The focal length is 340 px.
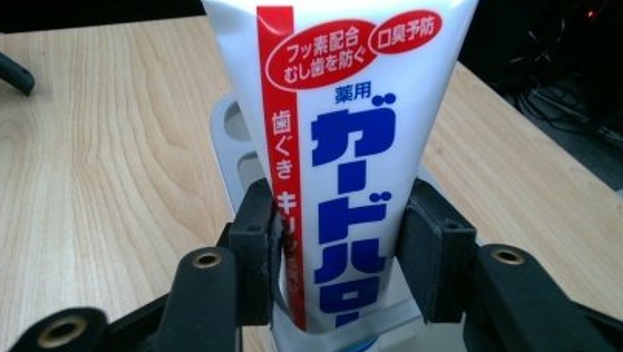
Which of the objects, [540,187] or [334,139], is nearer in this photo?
[334,139]

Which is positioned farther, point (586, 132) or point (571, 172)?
point (586, 132)

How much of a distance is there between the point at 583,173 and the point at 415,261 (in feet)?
1.054

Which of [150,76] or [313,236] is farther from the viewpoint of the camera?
[150,76]

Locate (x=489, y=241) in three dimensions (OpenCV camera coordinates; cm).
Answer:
(13.3, 4.9, 25.0)

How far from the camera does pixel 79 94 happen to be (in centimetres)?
30.3

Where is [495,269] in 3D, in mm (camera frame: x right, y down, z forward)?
(35, 18, 63)

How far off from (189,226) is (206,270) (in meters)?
0.180

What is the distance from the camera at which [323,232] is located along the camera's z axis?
0.080 m

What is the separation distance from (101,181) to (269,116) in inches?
9.31

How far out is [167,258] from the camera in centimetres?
21.5

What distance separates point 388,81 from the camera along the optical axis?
0.061 meters

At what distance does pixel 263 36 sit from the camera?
5.5 cm

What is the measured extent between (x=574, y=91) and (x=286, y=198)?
187.5 cm

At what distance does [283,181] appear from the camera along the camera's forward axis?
7.2cm

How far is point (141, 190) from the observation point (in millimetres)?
245

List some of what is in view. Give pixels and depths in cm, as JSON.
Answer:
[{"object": "white toothpaste tube", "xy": [347, 147], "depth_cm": 6.8}, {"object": "grey holder", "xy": [234, 147], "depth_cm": 11.6}]

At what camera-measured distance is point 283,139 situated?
2.60 inches
